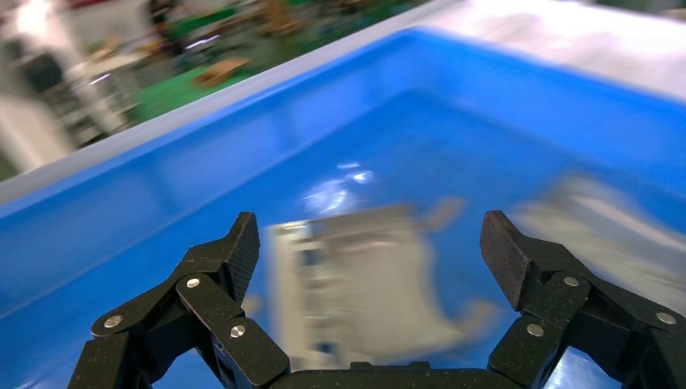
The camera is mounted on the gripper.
[INFO] camera range to point (270,305): 23 centimetres
[INFO] point (105,335) vs point (450,121) farther: Point (450,121)
[INFO] camera range to point (30,303): 24 centimetres
[INFO] depth diff point (579,196) - point (586,309): 19 centimetres
[INFO] point (359,168) z-depth: 32 centimetres
[INFO] point (450,121) ↔ point (579,196) distance: 14 centimetres
